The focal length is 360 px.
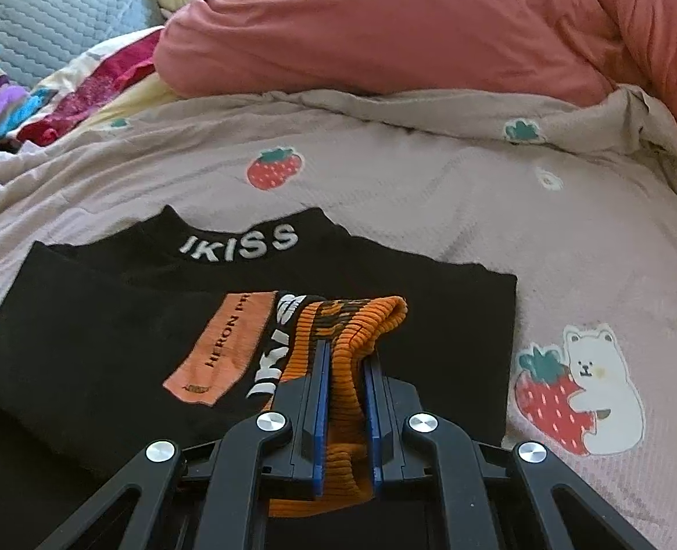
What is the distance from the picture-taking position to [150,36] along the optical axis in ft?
2.46

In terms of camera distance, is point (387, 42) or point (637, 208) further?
point (387, 42)

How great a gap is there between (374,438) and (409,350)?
11.3 cm

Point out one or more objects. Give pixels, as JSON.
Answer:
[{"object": "orange ribbed cuff", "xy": [348, 330]}]

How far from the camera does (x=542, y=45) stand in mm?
297

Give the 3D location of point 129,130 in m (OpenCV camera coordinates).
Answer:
(-0.308, -0.209, 0.427)

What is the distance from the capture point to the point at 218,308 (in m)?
0.21

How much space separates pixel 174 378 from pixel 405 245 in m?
0.18

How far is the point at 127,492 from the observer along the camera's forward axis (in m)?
0.05

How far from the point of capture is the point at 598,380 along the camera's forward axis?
166 millimetres

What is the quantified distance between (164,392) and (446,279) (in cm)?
17.7

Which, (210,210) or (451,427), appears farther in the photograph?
(210,210)

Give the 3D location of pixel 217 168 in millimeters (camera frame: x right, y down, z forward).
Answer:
(-129, -112, 351)

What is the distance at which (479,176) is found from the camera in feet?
0.99

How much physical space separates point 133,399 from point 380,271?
6.61 inches

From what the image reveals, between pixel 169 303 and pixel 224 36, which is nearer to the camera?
pixel 169 303

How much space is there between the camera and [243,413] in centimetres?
15.4

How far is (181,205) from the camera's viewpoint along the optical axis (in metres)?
0.31
